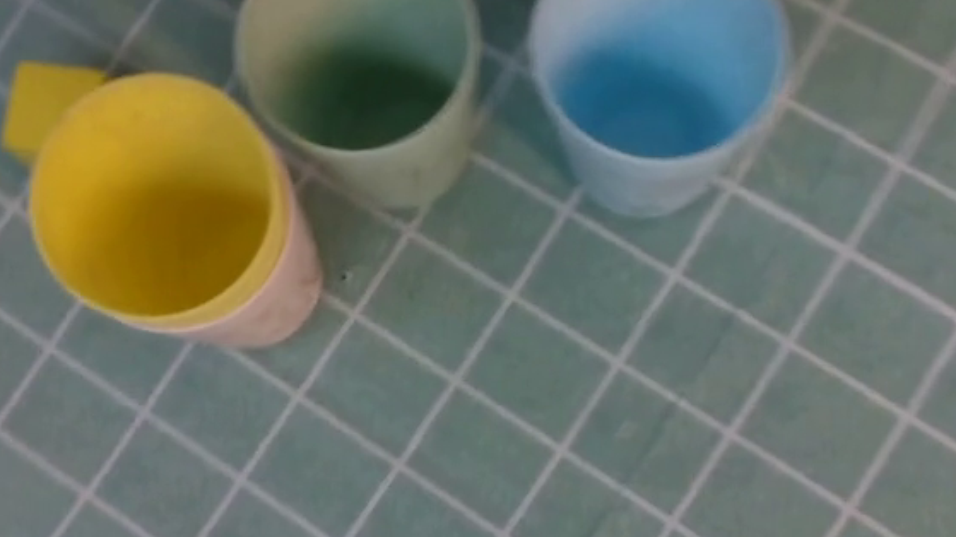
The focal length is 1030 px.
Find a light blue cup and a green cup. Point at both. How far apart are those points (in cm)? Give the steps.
Light blue cup: at (660, 62), depth ≈ 39.4 cm
Green cup: at (356, 57), depth ≈ 40.2 cm
Difference in the image plane ≈ 11.6 cm
Depth difference = 40.2 − 39.4 = 0.8 cm
Total distance = √(difference in the image plane² + depth difference²) = √(11.6² + 0.8²) = 11.6 cm
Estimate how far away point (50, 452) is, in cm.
41.1
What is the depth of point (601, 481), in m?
0.39
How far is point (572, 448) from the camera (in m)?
0.39
